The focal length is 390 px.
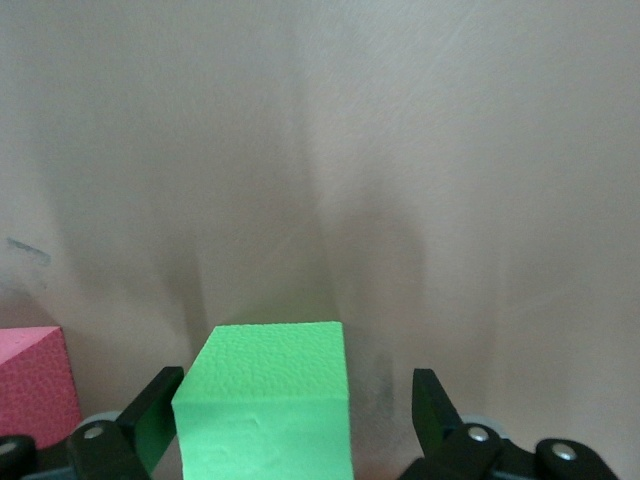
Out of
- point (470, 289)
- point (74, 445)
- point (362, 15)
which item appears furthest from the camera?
point (470, 289)

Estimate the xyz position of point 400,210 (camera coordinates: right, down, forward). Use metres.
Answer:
(0.034, -0.015, 0.171)

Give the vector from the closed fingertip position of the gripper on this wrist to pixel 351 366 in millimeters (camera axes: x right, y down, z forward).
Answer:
(24, -3, 23)

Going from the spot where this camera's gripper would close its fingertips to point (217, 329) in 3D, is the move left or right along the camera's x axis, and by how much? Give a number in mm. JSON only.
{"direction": "left", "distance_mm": 38}

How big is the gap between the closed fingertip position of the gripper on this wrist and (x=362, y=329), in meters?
0.041

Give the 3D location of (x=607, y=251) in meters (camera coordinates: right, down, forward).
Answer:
(0.130, 0.003, 0.176)

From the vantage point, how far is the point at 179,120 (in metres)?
0.163

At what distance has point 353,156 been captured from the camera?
16.7 cm

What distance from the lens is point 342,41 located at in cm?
15.7

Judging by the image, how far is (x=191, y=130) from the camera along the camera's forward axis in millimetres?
164

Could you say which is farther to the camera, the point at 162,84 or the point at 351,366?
the point at 351,366

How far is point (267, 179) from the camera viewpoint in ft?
0.553

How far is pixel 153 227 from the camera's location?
0.172 metres

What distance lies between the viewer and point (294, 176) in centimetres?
16.8

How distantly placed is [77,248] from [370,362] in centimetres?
14.6

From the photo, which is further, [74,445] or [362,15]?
[362,15]

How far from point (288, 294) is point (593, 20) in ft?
0.556

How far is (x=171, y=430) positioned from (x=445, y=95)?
0.168 meters

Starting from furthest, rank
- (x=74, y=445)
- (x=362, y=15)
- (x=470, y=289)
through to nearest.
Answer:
(x=470, y=289)
(x=362, y=15)
(x=74, y=445)

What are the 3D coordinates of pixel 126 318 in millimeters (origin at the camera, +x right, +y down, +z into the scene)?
(-93, 35, 181)

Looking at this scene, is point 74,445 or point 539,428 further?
point 539,428

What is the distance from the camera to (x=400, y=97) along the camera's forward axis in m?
0.161

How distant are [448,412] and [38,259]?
18.3 centimetres

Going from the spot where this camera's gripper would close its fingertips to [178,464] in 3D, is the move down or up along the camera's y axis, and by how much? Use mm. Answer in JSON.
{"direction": "down", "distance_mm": 52}

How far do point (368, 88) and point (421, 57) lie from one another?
0.081ft

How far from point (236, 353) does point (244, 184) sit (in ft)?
0.233

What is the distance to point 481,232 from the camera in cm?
17.4
